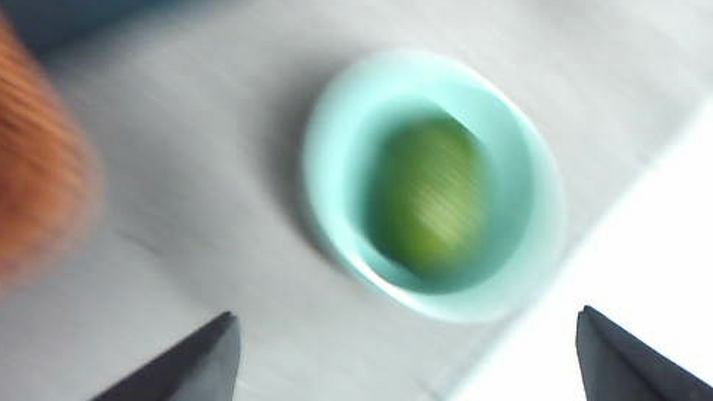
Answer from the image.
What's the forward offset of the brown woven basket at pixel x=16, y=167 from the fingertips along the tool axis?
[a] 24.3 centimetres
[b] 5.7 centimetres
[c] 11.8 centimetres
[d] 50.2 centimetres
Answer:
[c] 11.8 centimetres
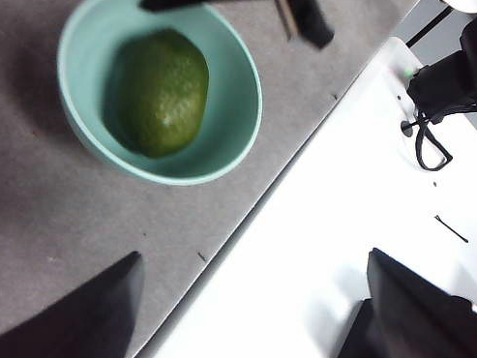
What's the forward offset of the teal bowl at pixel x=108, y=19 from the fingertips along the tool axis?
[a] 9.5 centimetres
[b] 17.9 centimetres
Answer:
[b] 17.9 centimetres
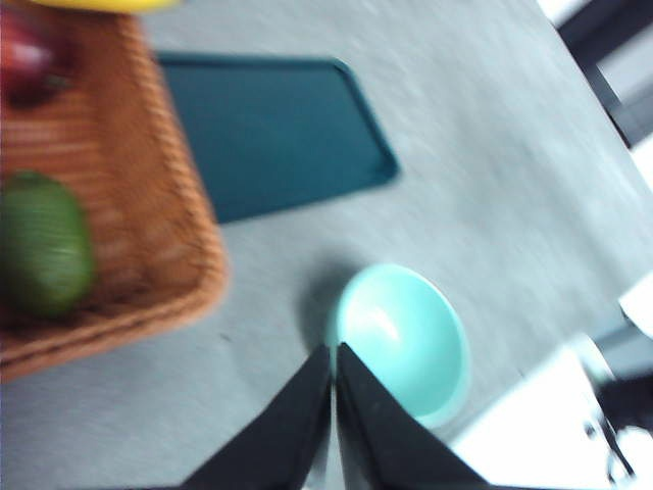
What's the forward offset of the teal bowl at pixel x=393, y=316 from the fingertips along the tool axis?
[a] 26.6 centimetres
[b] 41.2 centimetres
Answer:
[a] 26.6 centimetres
